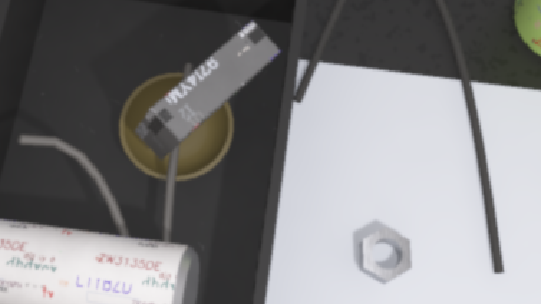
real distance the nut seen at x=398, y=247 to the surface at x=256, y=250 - 9.6 cm
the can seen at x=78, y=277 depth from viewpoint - 45.4 cm
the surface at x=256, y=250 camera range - 55.8 cm
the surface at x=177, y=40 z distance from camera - 59.9 cm
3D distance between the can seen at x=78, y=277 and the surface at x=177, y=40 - 21.4 cm
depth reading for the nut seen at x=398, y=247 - 55.5 cm
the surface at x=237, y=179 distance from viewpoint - 57.1 cm
